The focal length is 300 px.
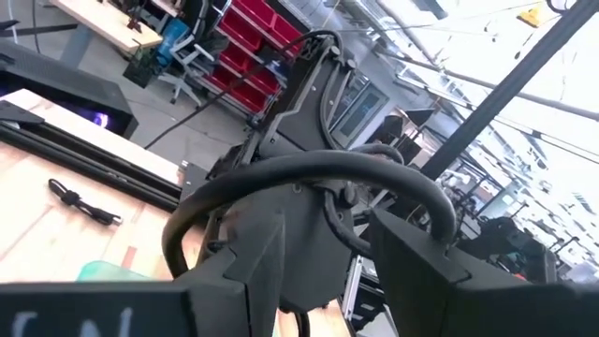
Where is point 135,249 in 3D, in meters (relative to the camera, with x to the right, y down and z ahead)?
(-0.256, 0.120, 0.462)

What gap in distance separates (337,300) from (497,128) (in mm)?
4300

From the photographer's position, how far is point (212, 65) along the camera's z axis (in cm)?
372.1

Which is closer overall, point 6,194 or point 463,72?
point 6,194

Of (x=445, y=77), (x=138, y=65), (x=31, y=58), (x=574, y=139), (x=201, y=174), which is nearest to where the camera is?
(x=201, y=174)

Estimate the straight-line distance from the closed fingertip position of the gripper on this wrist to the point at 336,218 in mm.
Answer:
55

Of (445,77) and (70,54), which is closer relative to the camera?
(70,54)

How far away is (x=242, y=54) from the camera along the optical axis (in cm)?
382.4

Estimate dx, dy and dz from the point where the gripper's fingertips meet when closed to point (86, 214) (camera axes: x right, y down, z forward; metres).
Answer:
(-0.336, 0.047, 0.345)

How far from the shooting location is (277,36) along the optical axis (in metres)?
3.838

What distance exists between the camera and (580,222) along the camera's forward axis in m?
3.460

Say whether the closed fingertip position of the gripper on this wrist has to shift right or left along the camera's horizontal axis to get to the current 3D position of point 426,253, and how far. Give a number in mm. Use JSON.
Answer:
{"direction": "right", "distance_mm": 19}

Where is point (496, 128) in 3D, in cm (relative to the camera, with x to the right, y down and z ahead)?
(263.2, -57.7, 406.6)

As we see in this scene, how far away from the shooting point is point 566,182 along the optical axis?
11.662 feet

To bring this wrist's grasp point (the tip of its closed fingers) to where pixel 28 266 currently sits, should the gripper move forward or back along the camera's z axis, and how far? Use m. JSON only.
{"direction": "forward", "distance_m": 0.238}

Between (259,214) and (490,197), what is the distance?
4.663 m

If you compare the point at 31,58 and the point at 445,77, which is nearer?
the point at 31,58

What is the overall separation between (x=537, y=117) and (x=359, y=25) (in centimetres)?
276.1

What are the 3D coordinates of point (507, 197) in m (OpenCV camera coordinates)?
(2.707, 0.350, 3.951)

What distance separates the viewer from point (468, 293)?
2.15 inches

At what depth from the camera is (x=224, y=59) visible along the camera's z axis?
3.749m

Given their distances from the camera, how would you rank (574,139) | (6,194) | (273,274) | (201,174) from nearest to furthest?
(273,274)
(6,194)
(201,174)
(574,139)

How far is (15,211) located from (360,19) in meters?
5.091

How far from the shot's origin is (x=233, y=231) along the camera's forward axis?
0.146 meters

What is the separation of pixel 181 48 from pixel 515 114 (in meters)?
4.154

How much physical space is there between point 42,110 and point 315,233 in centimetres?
66.2

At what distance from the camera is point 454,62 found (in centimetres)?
427.8
